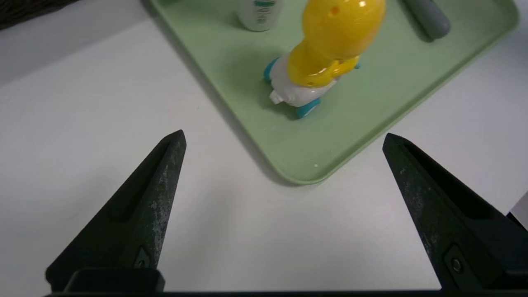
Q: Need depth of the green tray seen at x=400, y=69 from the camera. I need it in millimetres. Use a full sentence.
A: Measured from the camera, the green tray seen at x=400, y=69 is 290 millimetres away.
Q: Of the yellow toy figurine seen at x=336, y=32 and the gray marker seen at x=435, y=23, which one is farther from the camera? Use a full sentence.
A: Between the gray marker seen at x=435, y=23 and the yellow toy figurine seen at x=336, y=32, the one lying at greater depth is the gray marker.
